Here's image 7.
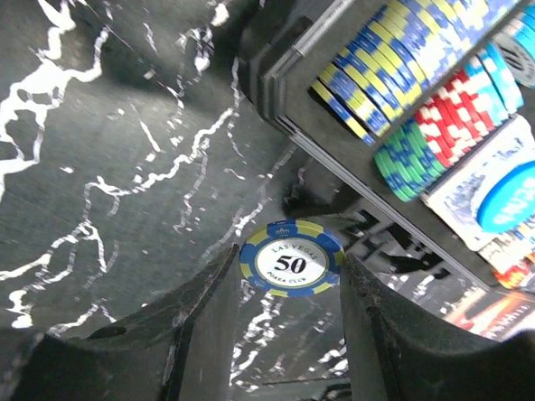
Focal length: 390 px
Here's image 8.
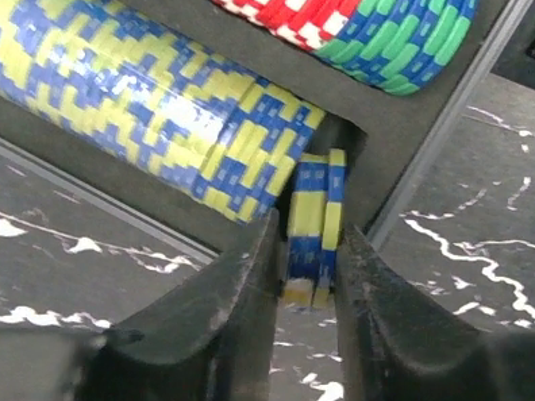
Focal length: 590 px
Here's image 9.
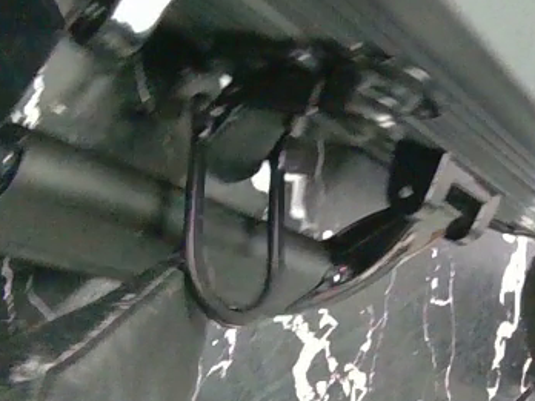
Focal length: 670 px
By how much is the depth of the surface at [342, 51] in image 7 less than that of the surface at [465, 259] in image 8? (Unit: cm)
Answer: 7.3
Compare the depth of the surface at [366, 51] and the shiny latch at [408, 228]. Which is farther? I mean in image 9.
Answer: shiny latch at [408, 228]
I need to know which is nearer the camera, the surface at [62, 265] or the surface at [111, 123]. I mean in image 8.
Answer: surface at [111, 123]
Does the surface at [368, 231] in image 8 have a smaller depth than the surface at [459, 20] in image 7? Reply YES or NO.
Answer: NO
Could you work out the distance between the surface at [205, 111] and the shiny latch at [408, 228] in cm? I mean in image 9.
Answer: 6.3
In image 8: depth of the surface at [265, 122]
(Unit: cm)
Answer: 14.7
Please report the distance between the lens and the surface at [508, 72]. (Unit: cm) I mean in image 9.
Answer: 10.0
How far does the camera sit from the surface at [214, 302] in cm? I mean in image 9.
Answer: 14.8
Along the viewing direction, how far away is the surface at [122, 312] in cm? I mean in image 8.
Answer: 24.7
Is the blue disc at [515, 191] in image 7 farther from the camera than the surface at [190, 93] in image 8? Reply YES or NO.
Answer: YES
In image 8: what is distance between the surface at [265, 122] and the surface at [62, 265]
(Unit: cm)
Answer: 13.5
